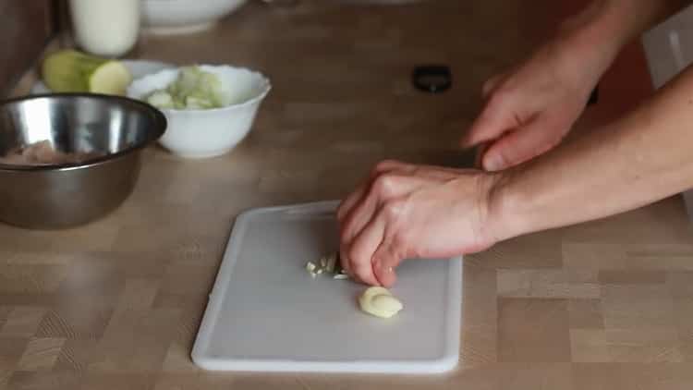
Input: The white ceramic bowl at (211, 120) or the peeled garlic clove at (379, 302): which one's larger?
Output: The bigger one is the white ceramic bowl.
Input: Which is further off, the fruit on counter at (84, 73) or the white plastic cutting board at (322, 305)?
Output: The fruit on counter, by depth.
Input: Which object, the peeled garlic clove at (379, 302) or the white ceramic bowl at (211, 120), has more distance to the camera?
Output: The white ceramic bowl, I'd say.
